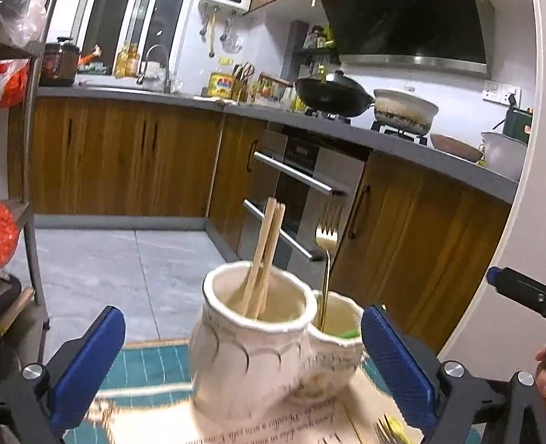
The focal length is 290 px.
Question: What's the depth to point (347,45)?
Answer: 1.335 meters

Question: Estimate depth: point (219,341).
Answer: 0.184 meters

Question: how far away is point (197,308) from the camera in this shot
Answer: 1.115 meters

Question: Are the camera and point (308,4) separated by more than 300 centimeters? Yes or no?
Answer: no

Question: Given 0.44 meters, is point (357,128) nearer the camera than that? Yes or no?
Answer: no

